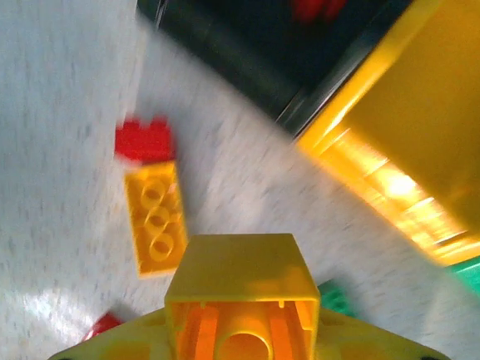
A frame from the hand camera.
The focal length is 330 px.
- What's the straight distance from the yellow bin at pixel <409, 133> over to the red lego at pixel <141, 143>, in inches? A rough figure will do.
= 7
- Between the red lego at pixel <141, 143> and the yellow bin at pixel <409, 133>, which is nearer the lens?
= red lego
